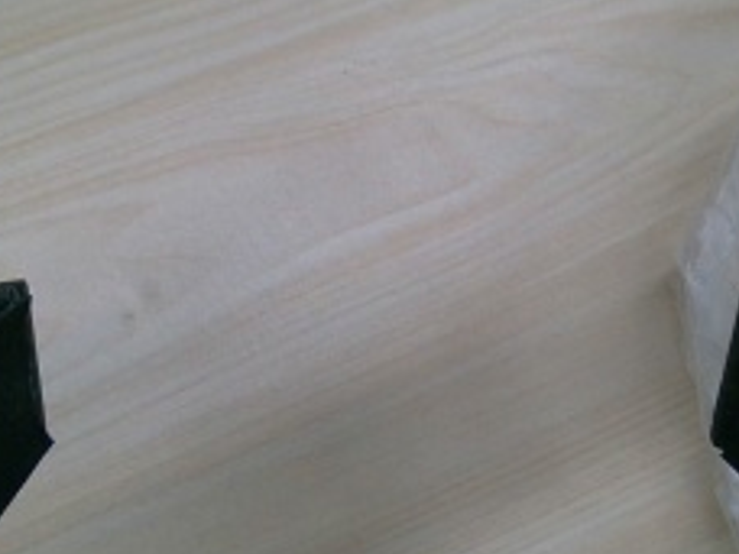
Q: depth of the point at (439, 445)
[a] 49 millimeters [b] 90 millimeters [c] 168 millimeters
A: c
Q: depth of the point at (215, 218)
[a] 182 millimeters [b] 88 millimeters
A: a
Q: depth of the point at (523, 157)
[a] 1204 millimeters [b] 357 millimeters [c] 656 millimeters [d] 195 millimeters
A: d
